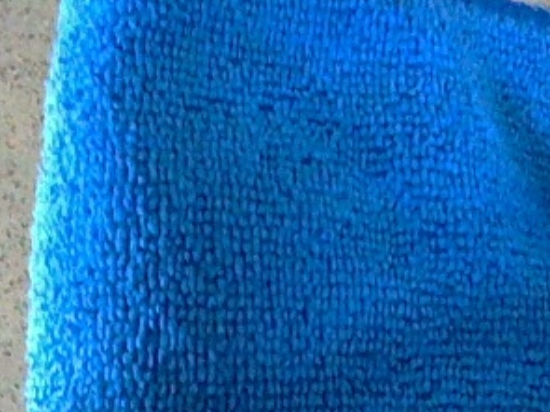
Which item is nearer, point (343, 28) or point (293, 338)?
point (293, 338)

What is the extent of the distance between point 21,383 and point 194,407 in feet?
0.65

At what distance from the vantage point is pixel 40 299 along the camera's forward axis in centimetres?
10.5

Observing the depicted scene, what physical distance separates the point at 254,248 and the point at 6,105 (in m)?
0.23

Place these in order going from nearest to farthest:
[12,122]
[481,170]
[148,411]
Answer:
1. [148,411]
2. [481,170]
3. [12,122]

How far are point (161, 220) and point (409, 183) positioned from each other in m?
0.04

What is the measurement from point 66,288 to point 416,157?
58 millimetres

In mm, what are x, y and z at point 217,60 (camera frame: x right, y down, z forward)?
(-9, -22, 118)

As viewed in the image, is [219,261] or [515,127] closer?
[219,261]

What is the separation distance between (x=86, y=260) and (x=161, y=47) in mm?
34

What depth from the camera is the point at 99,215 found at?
0.10 metres

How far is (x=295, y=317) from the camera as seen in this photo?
0.11 meters

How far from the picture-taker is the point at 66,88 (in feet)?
0.38

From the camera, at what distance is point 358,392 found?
105mm

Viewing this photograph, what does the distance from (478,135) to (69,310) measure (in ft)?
0.23

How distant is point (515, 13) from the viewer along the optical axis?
0.471 ft

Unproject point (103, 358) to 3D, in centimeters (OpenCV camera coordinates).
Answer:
(-2.3, 2.0, 9.7)

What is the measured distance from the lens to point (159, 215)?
104 mm

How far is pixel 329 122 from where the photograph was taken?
0.399ft

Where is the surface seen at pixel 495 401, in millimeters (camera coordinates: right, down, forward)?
(34, 30, 110)

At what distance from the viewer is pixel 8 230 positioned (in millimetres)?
293

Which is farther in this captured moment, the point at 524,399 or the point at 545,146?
the point at 545,146

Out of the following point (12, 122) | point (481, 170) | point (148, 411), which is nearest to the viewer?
point (148, 411)
